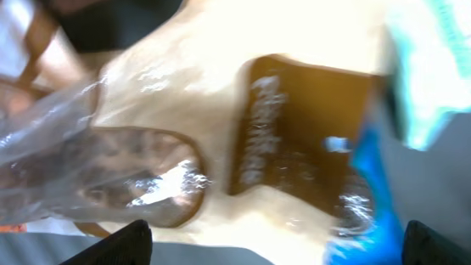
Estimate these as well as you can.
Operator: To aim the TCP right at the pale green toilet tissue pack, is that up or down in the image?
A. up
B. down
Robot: A.
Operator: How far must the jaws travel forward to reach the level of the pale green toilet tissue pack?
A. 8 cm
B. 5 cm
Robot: A.
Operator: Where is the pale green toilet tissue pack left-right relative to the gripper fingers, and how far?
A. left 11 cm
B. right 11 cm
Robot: B.
